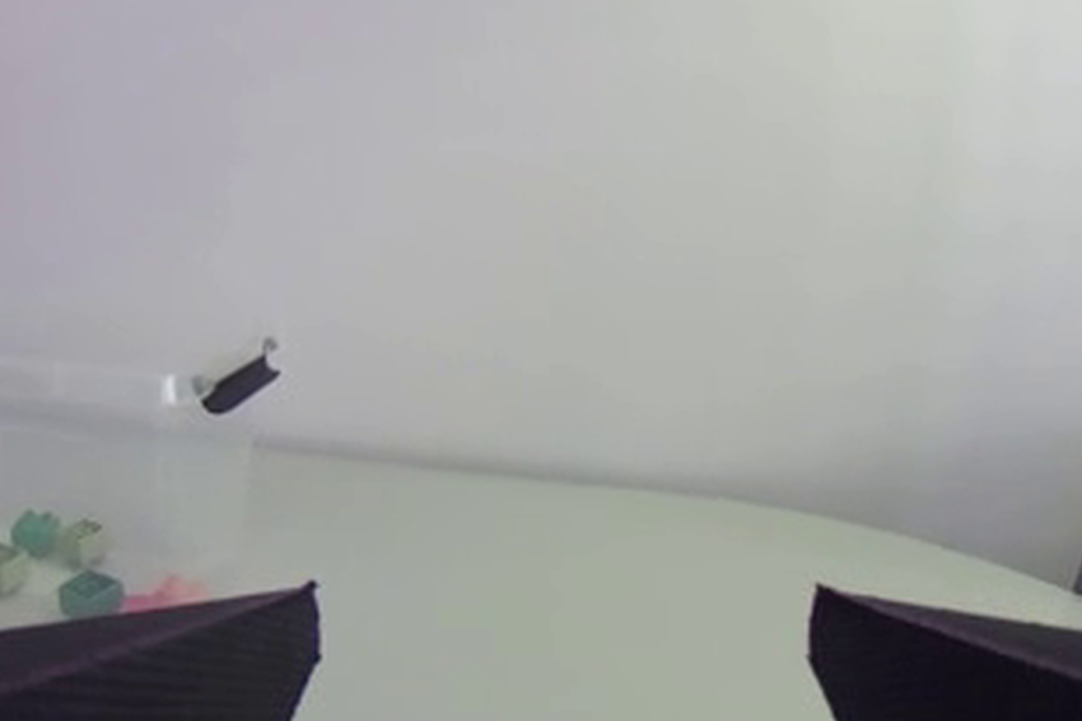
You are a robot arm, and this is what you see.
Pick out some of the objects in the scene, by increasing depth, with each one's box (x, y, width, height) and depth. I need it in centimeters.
1. green small block: [11, 511, 52, 49], 38.7 cm
2. green small block: [60, 518, 49, 52], 39.1 cm
3. green small block: [60, 570, 66, 50], 40.3 cm

